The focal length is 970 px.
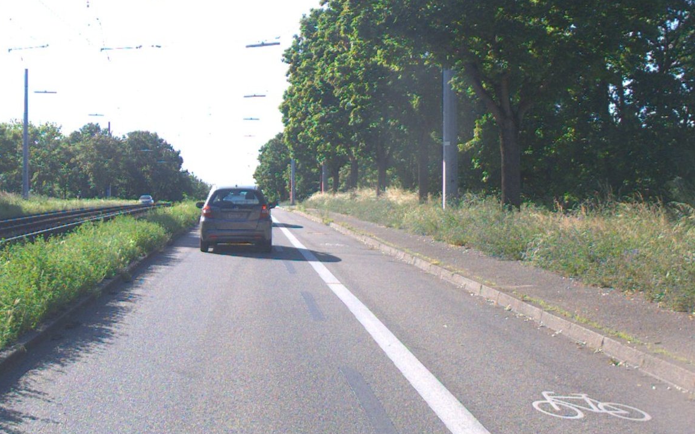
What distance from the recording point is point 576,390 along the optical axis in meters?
7.84

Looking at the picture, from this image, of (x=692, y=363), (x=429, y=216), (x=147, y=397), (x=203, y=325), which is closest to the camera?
(x=147, y=397)

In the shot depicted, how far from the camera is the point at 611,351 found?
9.84 metres

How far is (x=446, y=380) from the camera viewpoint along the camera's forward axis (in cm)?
794

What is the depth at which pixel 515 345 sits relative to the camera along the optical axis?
9952 millimetres

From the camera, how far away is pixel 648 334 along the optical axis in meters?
9.88

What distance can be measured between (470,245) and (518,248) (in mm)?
3443

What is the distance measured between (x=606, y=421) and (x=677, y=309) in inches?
201

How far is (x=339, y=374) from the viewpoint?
803 centimetres

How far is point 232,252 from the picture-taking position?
21.6m

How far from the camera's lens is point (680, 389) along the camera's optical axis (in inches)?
321

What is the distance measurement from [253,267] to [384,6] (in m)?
8.78

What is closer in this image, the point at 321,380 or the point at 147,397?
the point at 147,397

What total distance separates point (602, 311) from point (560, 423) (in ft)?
17.3

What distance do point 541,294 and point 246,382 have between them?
6.51 metres

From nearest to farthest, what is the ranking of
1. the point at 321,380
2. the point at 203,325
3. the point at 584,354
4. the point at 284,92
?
the point at 321,380 → the point at 584,354 → the point at 203,325 → the point at 284,92

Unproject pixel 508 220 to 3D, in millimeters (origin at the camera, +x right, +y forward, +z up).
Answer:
(3357, 20760, -76)

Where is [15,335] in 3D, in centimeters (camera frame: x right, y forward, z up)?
(-292, 841, -100)

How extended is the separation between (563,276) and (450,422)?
9.48 metres

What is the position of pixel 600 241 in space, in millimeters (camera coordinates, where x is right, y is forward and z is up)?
(3929, 15522, -365)

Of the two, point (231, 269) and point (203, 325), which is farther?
point (231, 269)

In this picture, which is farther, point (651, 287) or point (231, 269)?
point (231, 269)

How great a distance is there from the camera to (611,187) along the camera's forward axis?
33002mm
